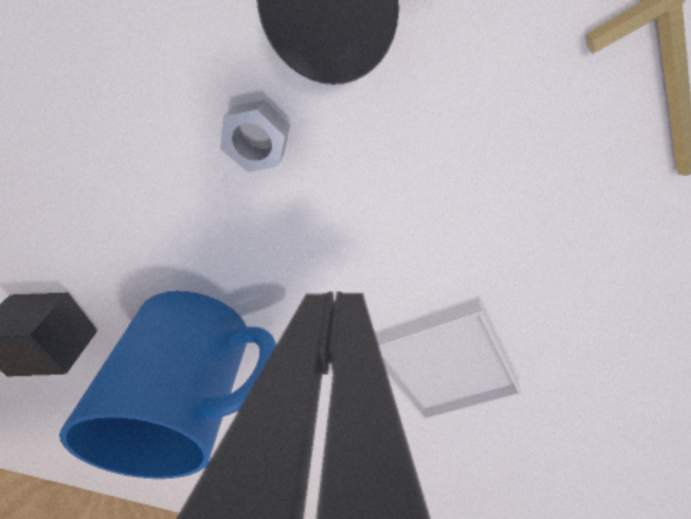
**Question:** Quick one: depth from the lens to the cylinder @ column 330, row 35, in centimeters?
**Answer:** Roughly 12.1 centimeters.

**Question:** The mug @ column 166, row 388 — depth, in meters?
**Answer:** Roughly 0.203 meters.

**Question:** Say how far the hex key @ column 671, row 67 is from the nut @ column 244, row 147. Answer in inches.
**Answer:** Roughly 7.3 inches.

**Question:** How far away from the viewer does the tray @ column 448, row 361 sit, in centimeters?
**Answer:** Roughly 27.9 centimeters.

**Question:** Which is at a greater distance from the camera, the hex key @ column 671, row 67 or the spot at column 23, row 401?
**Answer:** The spot at column 23, row 401.

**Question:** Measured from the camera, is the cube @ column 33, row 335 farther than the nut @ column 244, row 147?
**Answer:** Yep.

